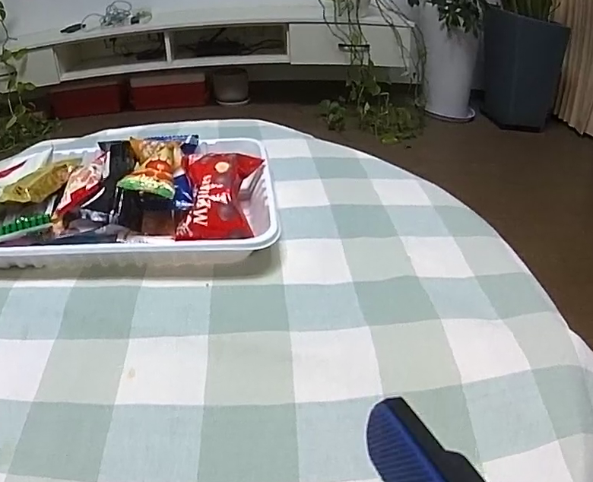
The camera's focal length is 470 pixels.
1. Along the camera's viewing axis, how much farther is the low white TV cabinet at (172, 43) than the white tray at (96, 258)?
144.0cm
2. I'm trying to tell which is farther from the camera, the red packet at (216, 198) or the point at (159, 370).
the red packet at (216, 198)
3. what's the real distance the low white TV cabinet at (172, 43) to the white tray at (96, 258)
170.0cm
4. Tell me if the point at (496, 330) is nearer to the camera than 20cm.
no
